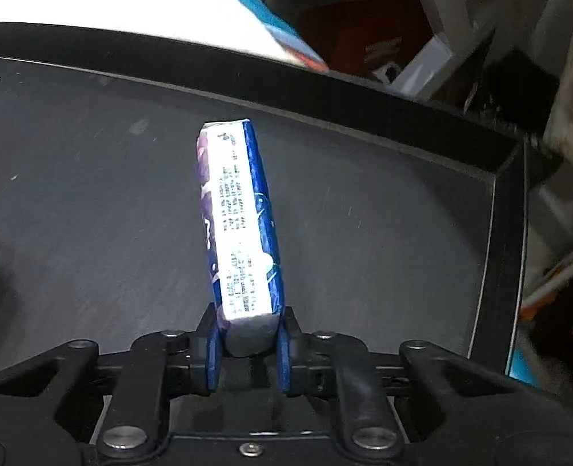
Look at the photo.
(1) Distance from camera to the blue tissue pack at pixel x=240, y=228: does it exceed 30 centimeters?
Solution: nope
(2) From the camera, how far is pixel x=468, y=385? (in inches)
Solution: That's 3 inches.
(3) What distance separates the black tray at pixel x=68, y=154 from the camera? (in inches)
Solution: Estimated at 8 inches.
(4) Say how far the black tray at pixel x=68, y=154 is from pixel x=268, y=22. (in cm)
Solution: That's roughly 15 centimeters.
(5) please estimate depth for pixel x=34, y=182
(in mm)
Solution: Pixel x=34, y=182 sits about 198 millimeters away.
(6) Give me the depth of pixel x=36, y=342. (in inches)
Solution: Estimated at 6 inches.
